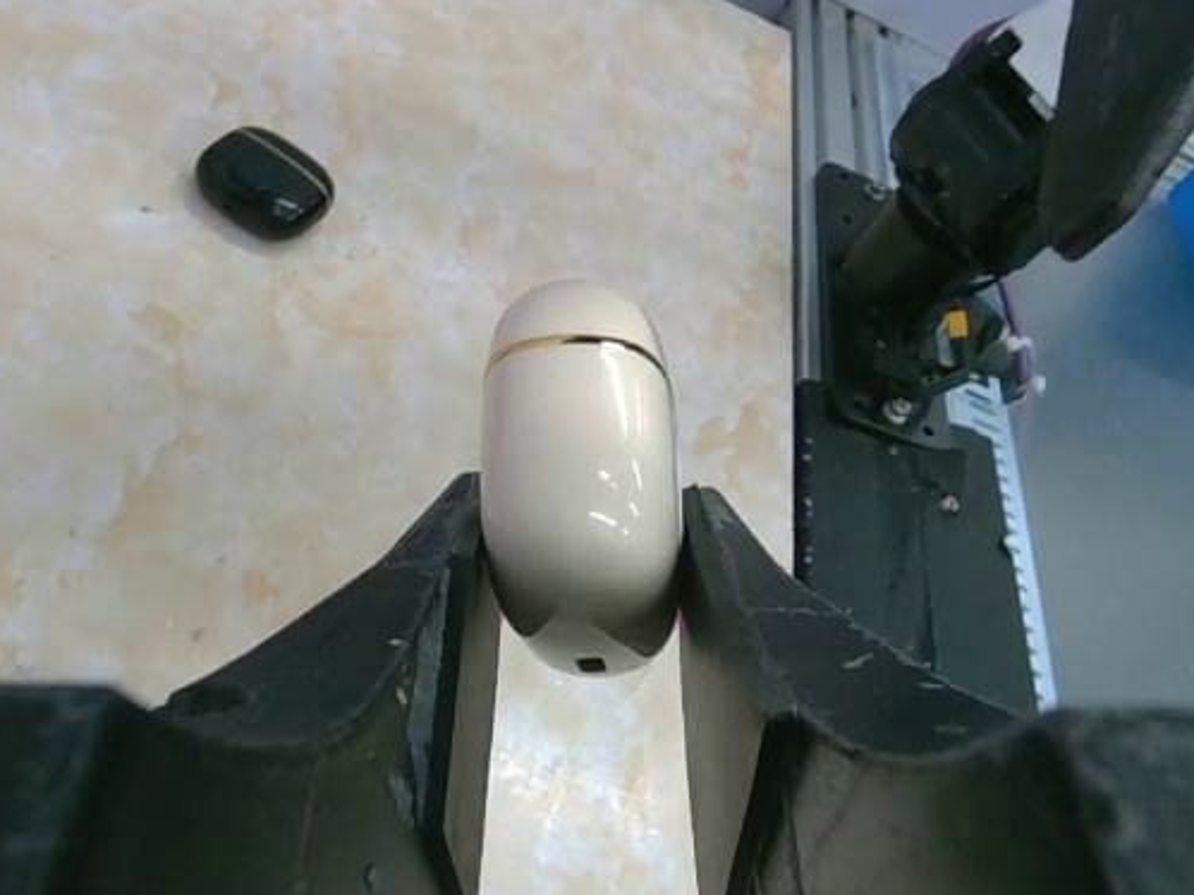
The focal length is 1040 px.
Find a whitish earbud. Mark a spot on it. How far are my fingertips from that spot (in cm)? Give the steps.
Where the fingertips would meet: at (583, 513), depth ~ 14.9 cm
Whitish earbud: at (577, 391), depth ~ 11.2 cm
Forward = object depth - fingertip depth = 11.2 - 14.9 = -3.7 cm
Right of the fingertips ~ -0.1 cm
Down from the fingertips ~ -1.8 cm
Distance = sqrt(forward**2 + right**2 + down**2) = sqrt((-3.7)**2 + (-0.1)**2 + (-1.8)**2) = 4.1 cm
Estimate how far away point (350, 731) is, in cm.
6.3
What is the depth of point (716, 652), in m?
0.087
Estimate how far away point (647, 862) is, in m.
0.348
